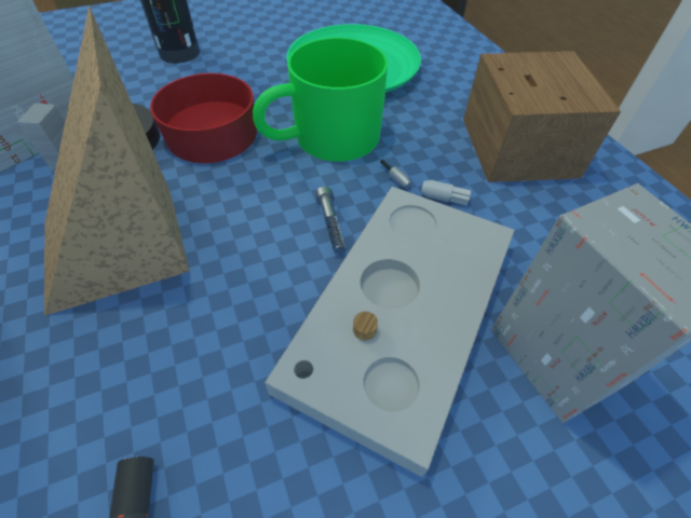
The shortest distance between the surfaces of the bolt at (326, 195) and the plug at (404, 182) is 56 millimetres.
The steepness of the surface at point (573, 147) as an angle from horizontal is 90 degrees.
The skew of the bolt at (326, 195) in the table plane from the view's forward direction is 14 degrees.
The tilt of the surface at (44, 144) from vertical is 0 degrees.
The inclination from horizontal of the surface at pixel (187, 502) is 0 degrees.
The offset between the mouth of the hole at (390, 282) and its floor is 10 millimetres.
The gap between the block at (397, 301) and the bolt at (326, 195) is 8 millimetres.
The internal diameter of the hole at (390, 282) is 41 millimetres.
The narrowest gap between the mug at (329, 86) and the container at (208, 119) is 15 millimetres.
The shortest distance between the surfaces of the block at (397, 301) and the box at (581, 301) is 9 millimetres.
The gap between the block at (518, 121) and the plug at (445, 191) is 31 millimetres.
